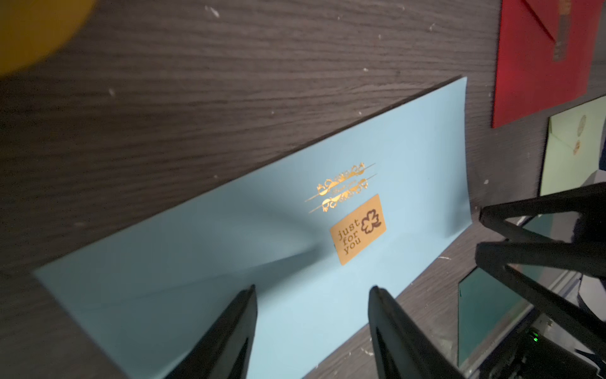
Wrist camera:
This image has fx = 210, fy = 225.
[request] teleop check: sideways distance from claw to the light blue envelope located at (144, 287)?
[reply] 5.8 cm to the left.
